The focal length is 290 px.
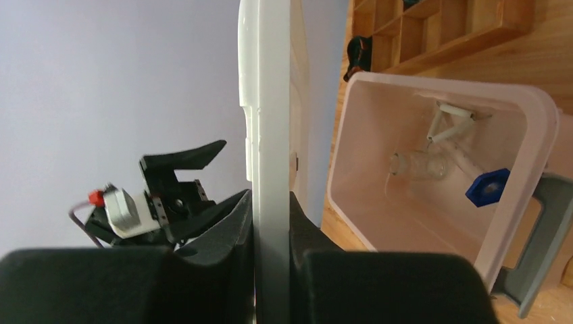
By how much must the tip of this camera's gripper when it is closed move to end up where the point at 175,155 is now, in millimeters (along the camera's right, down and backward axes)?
(-160, -27, -295)

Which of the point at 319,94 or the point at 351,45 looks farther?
the point at 319,94

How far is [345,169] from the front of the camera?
0.48m

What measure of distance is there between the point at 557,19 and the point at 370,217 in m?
0.31

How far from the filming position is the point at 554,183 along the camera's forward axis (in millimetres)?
200

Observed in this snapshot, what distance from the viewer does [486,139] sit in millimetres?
371

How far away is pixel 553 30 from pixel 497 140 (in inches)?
4.95

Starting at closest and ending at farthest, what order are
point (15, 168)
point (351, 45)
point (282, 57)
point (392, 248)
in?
point (282, 57) → point (392, 248) → point (351, 45) → point (15, 168)

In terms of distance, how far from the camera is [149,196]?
0.41 meters

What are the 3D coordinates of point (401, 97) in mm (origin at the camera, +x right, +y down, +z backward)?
(191, -102, -472)

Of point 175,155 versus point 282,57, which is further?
point 175,155

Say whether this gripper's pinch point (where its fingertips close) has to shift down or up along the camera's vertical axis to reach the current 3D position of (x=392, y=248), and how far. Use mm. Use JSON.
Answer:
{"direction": "down", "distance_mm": 89}

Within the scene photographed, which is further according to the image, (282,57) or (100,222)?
(100,222)

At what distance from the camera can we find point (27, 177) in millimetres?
701

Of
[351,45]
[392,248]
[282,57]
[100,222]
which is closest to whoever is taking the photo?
[282,57]

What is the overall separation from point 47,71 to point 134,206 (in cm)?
52.8

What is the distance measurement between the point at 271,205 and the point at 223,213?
332 millimetres

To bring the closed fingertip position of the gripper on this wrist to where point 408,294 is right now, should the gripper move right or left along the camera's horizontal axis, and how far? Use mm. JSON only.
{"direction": "right", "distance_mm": 19}

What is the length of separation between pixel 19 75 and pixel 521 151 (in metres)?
0.91

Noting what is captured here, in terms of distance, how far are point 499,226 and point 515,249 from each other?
0.083 ft

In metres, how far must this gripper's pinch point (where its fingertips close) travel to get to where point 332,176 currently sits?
0.34

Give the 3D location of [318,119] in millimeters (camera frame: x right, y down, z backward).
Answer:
(101, -119, -843)

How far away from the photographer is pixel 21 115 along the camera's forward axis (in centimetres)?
67.3

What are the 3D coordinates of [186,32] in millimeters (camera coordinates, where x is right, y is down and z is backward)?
(-245, -322, -725)

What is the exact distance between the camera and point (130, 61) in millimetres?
706

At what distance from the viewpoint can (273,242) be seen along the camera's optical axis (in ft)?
0.27

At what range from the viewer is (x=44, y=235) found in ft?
2.40
